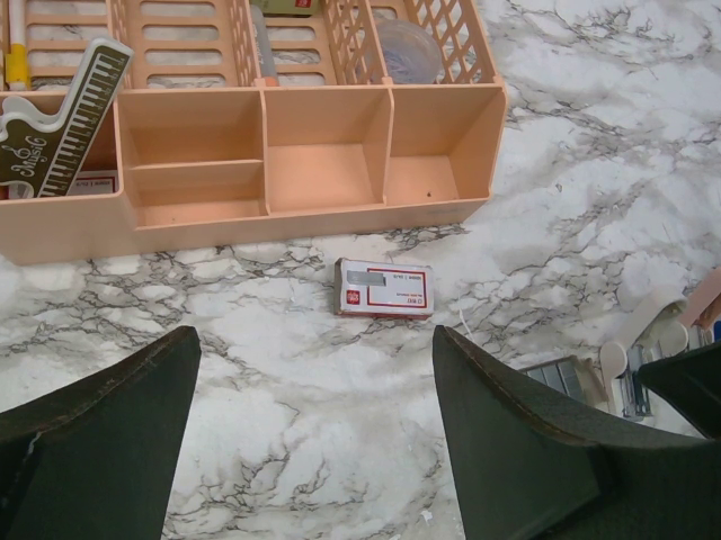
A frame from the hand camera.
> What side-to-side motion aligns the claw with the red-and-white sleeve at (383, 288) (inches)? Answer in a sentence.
The horizontal offset in the image from the tool tip to the red-and-white sleeve at (383, 288) is 1.6 inches to the right.
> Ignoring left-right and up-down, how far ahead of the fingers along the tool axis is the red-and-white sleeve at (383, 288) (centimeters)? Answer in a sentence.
Depth-wise, along the approach, the red-and-white sleeve at (383, 288) lies in front of the fingers by 13.1 centimeters.
